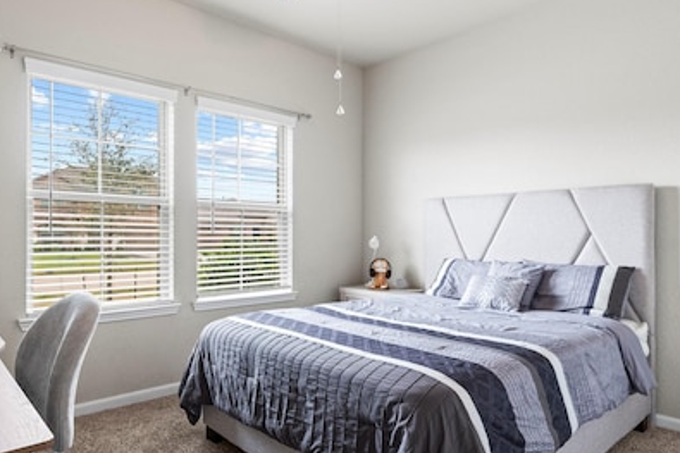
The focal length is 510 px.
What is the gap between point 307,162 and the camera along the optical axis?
4.39 meters

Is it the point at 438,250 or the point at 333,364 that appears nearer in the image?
the point at 333,364

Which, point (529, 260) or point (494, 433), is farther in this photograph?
point (529, 260)

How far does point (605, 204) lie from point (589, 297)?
62 cm

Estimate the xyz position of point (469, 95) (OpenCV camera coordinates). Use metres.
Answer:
(1.02, -1.05, 4.09)

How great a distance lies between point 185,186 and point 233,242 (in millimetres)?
615

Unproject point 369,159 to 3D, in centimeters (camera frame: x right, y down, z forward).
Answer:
(27, -65, 486)

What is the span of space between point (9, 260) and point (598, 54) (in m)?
3.87

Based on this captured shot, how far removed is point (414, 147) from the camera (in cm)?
448

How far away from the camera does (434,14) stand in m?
3.76

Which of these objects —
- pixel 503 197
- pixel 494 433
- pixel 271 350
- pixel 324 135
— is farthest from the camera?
pixel 324 135

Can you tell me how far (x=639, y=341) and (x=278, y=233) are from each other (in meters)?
2.61

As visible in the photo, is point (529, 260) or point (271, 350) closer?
point (271, 350)

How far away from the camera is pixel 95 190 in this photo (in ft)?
10.3

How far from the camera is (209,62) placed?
12.0 ft

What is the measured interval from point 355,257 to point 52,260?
2.66 metres

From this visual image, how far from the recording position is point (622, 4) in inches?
129

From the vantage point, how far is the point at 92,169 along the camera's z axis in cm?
313

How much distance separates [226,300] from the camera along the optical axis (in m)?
3.82

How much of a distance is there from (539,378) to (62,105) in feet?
9.82

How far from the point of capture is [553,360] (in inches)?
87.4

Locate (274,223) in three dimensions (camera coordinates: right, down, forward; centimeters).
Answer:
(-56, -3, 424)

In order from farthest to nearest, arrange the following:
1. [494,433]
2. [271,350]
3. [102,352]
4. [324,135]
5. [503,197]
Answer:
[324,135], [503,197], [102,352], [271,350], [494,433]
